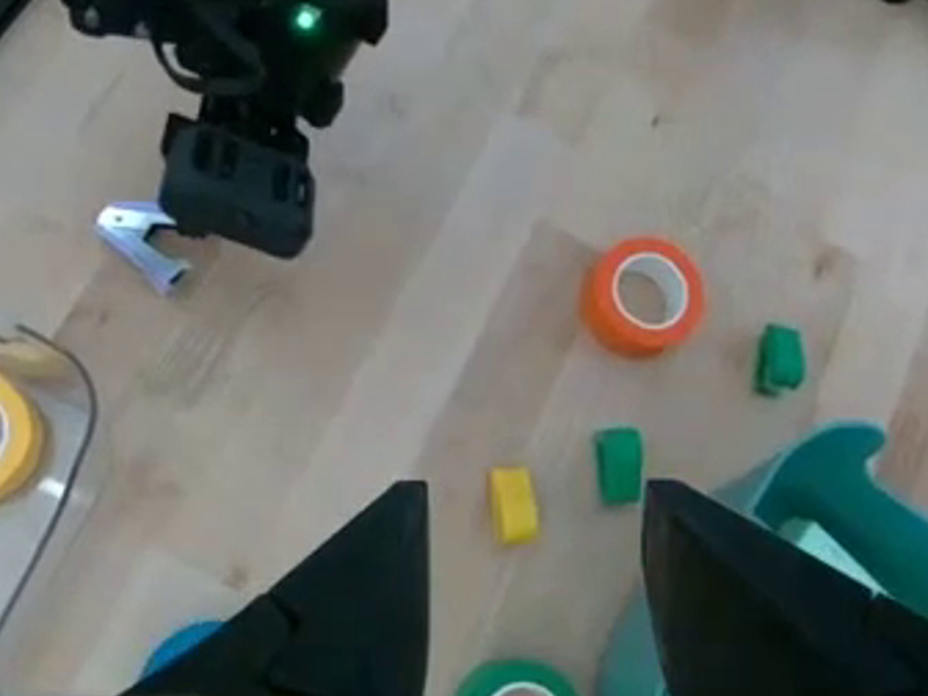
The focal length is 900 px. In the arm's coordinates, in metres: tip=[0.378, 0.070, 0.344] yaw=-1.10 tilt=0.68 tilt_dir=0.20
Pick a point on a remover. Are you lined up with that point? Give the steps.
Remover: pixel (142, 247)
Going straight down, the gripper lands at: (323, 600)
Error right in the image ≈ -0.096 m
Error up in the image ≈ 0.168 m
Image right, in the arm's axes = (cos(yaw), sin(yaw)) = (cos(-1.10), sin(-1.10)) = (0.454, -0.891)
Image up, in the arm's axes = (-sin(yaw), cos(yaw)) = (0.891, 0.454)
Move = error right × image right + error up × image up = -0.096 × (0.454, -0.891) + 0.168 × (0.891, 0.454) = (0.106, 0.162) m
Goal = tip + move = (0.378, 0.070) + (0.106, 0.162) = (0.484, 0.232) m
Distance to move = √(0.106² + 0.162²) = 0.194 m
Lined up (within 0.02 m)? 0.194 ≥ 0.02, so no
